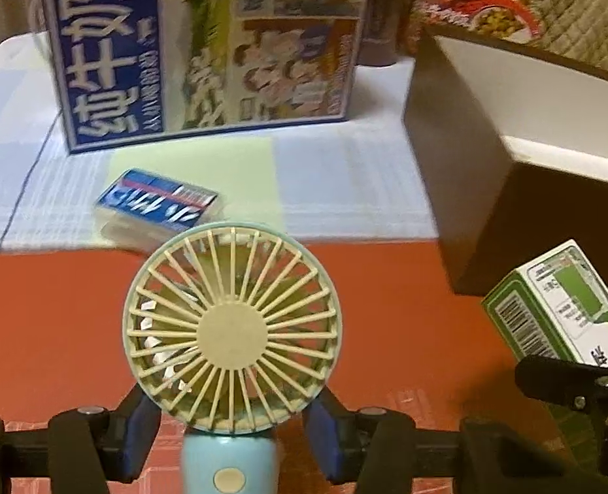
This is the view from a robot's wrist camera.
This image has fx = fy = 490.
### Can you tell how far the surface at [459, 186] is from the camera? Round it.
35 cm

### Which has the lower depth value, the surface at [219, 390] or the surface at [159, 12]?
the surface at [219, 390]

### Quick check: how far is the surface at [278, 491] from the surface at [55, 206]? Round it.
28 cm

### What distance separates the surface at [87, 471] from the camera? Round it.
7 cm

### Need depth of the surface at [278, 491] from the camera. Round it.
23 cm

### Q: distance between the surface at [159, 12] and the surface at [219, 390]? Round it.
32 cm

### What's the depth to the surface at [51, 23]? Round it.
31 cm

